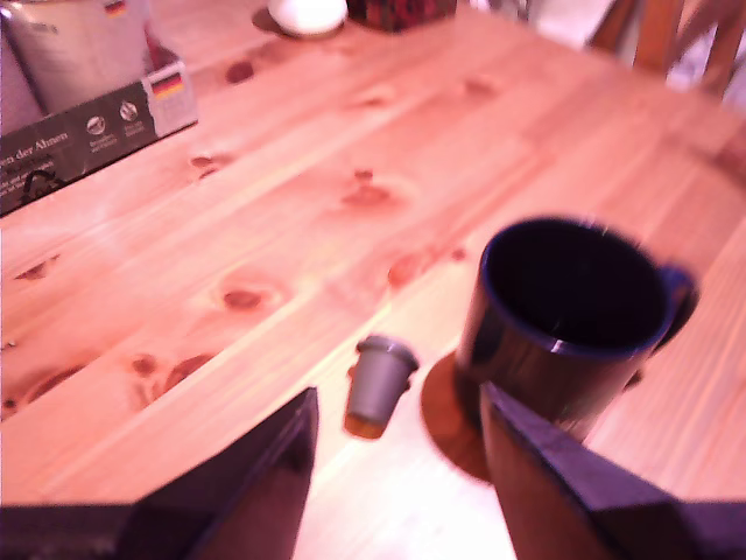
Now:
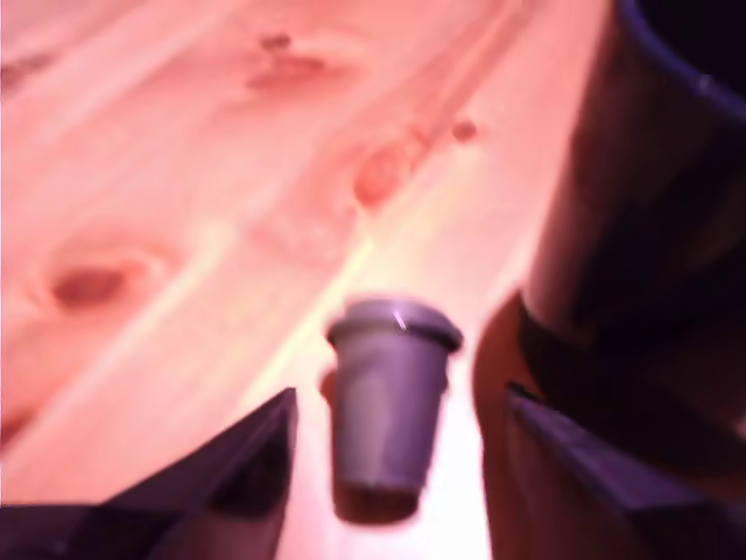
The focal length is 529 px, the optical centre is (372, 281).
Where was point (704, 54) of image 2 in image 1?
[548, 259]
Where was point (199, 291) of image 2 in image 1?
[297, 313]
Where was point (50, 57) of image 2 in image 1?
[232, 158]
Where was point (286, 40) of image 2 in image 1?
[370, 174]
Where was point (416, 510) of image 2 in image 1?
[381, 436]
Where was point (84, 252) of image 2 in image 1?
[241, 280]
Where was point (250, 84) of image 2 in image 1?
[343, 199]
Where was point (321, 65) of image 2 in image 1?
[386, 196]
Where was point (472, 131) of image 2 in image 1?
[463, 255]
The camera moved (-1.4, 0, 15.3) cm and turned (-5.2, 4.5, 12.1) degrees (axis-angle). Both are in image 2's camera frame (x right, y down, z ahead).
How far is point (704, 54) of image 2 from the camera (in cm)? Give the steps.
In image 1: (548, 259)
Lens distortion: small
Without the rotation = (548, 259) rotated by (5.2, -4.5, -12.1) degrees = (491, 180)
Parallax in x = 491 - 704 = -213 px
Pixels from centre = 491 - 372 = 119 px
Depth = (focal length * move right - pixels from centre * move ahead) / parallax = (529 * (-1.4) - 119 * 15.3) / (-213) = (-740.6 - 1820.7) / (-213) = -2561.3 / (-213) = 12.0 cm
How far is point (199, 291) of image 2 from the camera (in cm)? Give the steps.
In image 1: (297, 313)
Lens distortion: small
Without the rotation = (297, 313) rotated by (5.2, -4.5, -12.1) degrees = (258, 285)
Parallax in x = 258 - 199 = 59 px
Pixels from centre = 258 - 372 = -114 px
Depth = (focal length * move right - pixels from centre * move ahead) / parallax = (529 * (-1.4) - (-114) * 15.3) / 59 = (-740.6 - (-1744.2)) / 59 = 1003.6 / 59 = 17.0 cm
